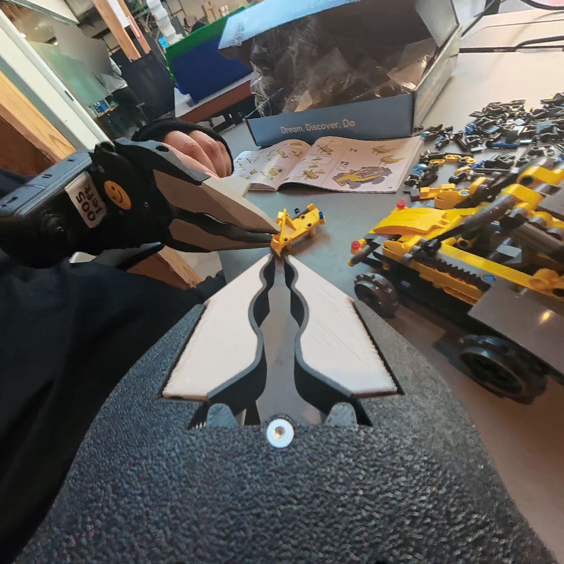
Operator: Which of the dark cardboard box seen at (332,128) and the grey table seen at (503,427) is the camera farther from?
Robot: The dark cardboard box
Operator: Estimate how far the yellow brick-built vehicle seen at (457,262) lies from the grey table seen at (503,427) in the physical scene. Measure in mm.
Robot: About 95 mm
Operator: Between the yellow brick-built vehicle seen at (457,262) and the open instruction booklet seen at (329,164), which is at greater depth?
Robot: The open instruction booklet
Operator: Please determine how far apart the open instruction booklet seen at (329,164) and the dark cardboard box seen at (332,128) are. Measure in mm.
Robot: About 91 mm
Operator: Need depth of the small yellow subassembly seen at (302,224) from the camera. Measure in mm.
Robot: About 276 mm
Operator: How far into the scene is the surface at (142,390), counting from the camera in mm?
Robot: About 64 mm
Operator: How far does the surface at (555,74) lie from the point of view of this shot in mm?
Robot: About 318 mm
